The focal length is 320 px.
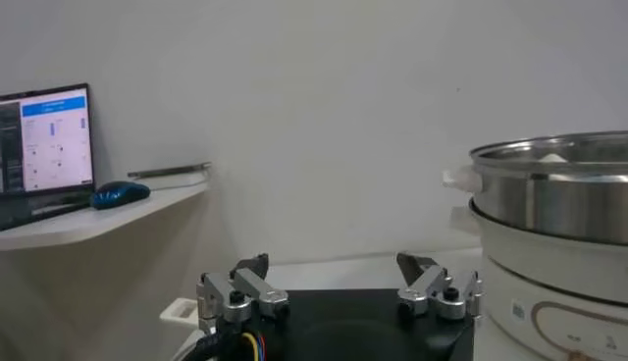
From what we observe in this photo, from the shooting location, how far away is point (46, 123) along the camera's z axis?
0.73 metres

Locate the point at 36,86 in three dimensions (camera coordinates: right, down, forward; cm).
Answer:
(-65.1, -23.2, 75.2)

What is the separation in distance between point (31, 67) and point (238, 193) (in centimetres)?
56.6

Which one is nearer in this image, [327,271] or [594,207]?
[594,207]

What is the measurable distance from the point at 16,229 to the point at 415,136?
2.238ft

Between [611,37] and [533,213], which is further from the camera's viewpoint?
[611,37]

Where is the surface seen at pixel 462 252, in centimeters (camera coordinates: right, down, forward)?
(31.0, 13.9, 67.3)

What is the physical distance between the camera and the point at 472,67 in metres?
0.63

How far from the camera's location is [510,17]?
610mm

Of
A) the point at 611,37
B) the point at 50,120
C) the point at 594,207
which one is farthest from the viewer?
the point at 50,120

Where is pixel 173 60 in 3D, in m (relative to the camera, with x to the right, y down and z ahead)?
(-0.308, -0.274, 0.703)

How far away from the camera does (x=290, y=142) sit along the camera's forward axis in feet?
2.31

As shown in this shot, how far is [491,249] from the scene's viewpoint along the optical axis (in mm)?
398

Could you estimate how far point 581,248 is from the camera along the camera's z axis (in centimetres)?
29.5

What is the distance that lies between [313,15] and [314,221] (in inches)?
16.97

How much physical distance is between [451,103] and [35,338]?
122.1cm

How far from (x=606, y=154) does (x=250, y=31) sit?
660 mm

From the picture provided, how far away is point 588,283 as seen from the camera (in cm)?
30.1

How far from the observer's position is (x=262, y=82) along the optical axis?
68.8 cm

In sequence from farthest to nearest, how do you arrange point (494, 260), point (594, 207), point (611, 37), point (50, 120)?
point (50, 120), point (611, 37), point (494, 260), point (594, 207)

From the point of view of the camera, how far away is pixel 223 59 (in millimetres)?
689

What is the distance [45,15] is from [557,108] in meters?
1.11

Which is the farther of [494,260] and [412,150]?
[412,150]
